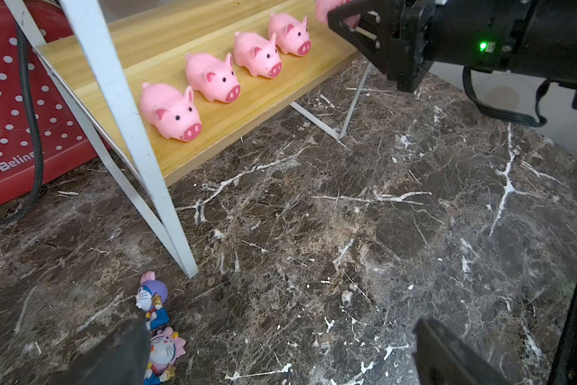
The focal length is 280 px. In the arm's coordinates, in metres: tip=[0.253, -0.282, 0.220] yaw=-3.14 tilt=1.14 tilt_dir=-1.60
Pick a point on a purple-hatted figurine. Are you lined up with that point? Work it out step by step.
Purple-hatted figurine: at (151, 296)
Spot straight below the gripper: (264, 381)
Gap right in the picture ≈ -0.113 m
Gap up in the picture ≈ 0.062 m
Picture right, in the arm's axes = (cos(yaw), sin(yaw)) = (cos(-3.14), sin(-3.14)) = (-1.000, -0.002)
Picture up, in the arm's axes = (-sin(yaw), cos(yaw)) = (0.002, -1.000)
Move = gap right × picture right + gap up × picture up = -0.113 × (-1.000, -0.002) + 0.062 × (0.002, -1.000) = (0.113, -0.062) m
Goal = tip + move = (0.253, -0.282) + (0.113, -0.062) = (0.366, -0.344) m
Length of the move = √(0.113² + (-0.062)²) = 0.129 m
Lined up (within 0.02 m)? 0.129 ≥ 0.02, so no
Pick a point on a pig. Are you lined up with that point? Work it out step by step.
Pig: at (209, 73)
Spot straight below the gripper: (264, 381)
Gap right in the picture ≈ -0.053 m
Gap up in the picture ≈ 0.171 m
Picture right, in the arm's axes = (cos(yaw), sin(yaw)) = (cos(-3.14), sin(-3.14)) = (-1.000, -0.002)
Picture up, in the arm's axes = (-sin(yaw), cos(yaw)) = (0.002, -1.000)
Move = gap right × picture right + gap up × picture up = -0.053 × (-1.000, -0.002) + 0.171 × (0.002, -1.000) = (0.053, -0.171) m
Goal = tip + move = (0.253, -0.282) + (0.053, -0.171) = (0.306, -0.453) m
Length of the move = √(0.053² + (-0.171)²) = 0.179 m
Lined up (within 0.02 m)? 0.179 ≥ 0.02, so no
